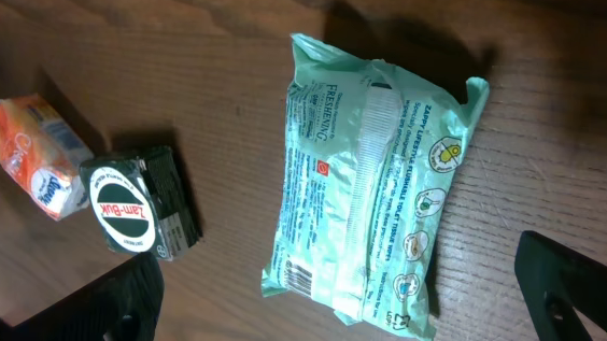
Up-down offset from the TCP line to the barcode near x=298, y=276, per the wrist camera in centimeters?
The barcode near x=298, y=276 is 3.9 cm down.
